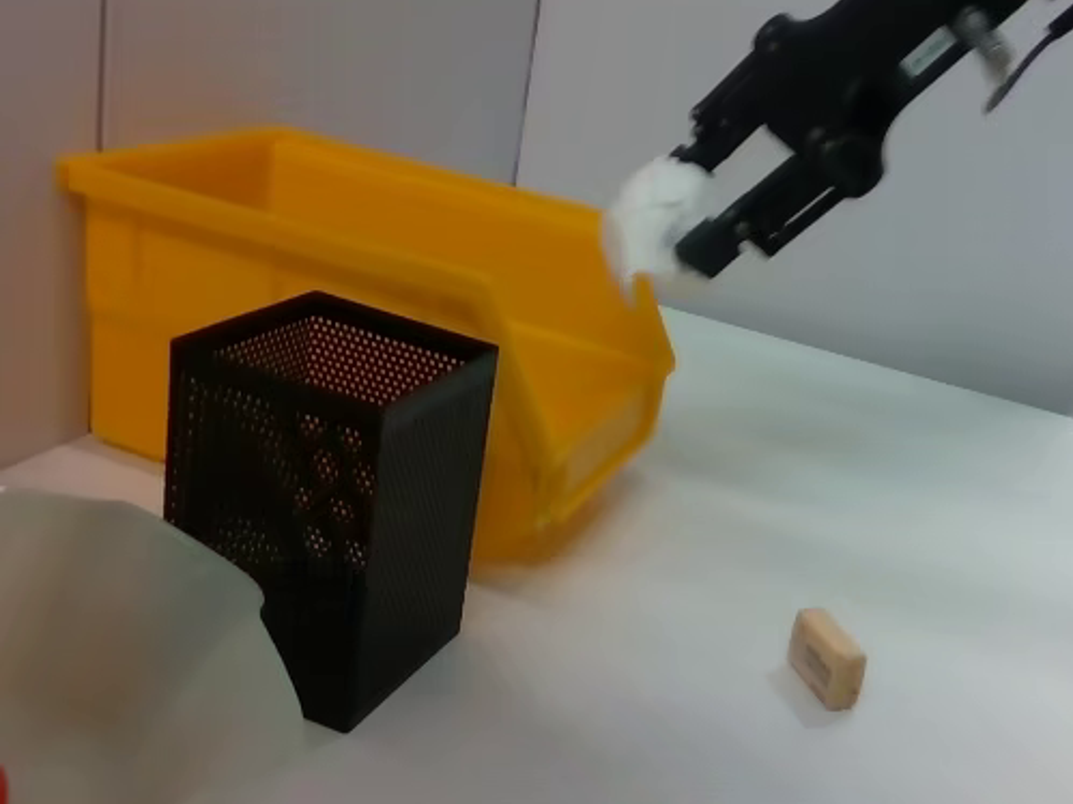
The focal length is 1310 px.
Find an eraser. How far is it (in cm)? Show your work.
Pixel: (824, 654)
Opposite edges: (796, 621), (857, 695)
Span in pixels = √((857 - 796)² + (695 - 621)²) = 96 px
True span ≈ 3.4 cm
Depth = focal length · true span / span in pixels = 1310 · 3.4 / 96 = 46.4 cm
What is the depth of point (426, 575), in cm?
42.2
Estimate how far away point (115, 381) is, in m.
0.536
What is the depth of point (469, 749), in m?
0.406
